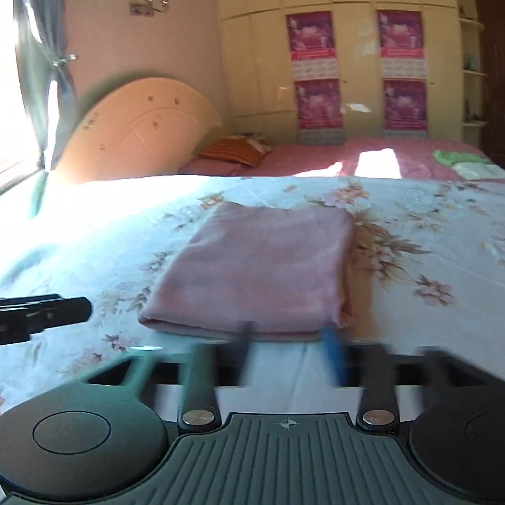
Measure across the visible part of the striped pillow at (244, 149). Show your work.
True size ≈ 40.0 cm
Edges: (209, 143), (267, 154)
Apparent size = √((267 − 209)² + (154 − 143)²) = 59 px
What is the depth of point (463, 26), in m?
1.82
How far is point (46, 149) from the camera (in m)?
0.87
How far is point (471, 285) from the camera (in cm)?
33.4
